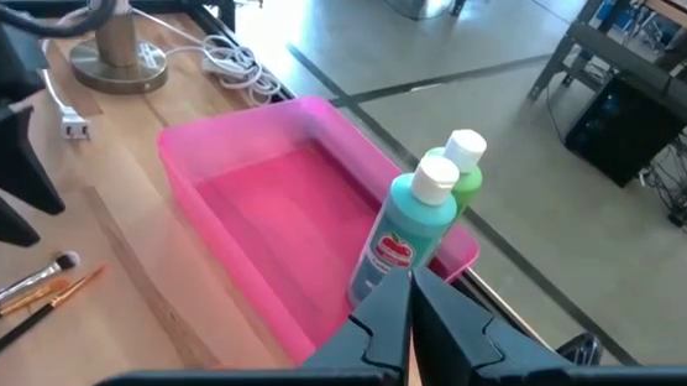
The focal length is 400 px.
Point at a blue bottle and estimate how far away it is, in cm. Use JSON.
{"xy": [415, 217], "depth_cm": 26.9}
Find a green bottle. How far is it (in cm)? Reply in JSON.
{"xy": [462, 150], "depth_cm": 29.0}
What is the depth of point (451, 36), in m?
3.177
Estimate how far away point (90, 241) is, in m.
0.331
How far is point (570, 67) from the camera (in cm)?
279.6
